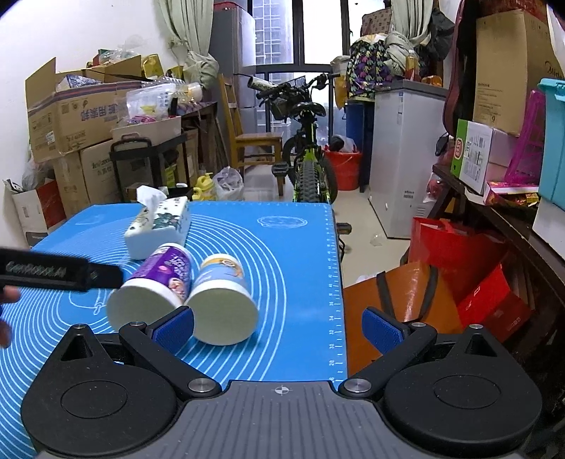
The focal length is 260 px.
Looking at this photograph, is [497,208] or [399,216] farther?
[399,216]

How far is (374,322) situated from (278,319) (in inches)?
6.55

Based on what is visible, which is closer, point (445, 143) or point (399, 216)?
point (445, 143)

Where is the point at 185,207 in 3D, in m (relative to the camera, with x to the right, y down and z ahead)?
(-0.168, -0.070, 0.431)

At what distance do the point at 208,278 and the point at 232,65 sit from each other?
85.84 inches

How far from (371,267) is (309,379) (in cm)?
99.5

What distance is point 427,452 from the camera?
35mm

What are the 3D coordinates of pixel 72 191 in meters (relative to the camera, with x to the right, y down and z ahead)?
(-0.791, -0.215, 0.746)

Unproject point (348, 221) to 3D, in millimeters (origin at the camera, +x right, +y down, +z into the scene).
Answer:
(382, -153, 1498)

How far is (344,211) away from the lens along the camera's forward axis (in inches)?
64.06

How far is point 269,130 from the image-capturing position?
2782 millimetres

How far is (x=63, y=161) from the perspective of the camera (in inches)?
26.94

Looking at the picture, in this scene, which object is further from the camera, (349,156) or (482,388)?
(349,156)

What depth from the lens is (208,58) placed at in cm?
134.8

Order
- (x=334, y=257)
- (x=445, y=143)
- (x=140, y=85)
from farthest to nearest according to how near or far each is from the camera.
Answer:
1. (x=445, y=143)
2. (x=140, y=85)
3. (x=334, y=257)

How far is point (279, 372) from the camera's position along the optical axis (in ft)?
0.701

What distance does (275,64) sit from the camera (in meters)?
2.363

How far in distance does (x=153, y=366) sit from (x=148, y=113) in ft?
2.983

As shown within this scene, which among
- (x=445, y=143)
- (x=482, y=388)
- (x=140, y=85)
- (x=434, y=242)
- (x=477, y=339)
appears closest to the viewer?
(x=482, y=388)

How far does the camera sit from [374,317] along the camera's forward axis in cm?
11.7

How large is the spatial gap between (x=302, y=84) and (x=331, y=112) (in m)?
1.274

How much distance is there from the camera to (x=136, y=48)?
1138 millimetres

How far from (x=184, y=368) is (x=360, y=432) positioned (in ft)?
0.154
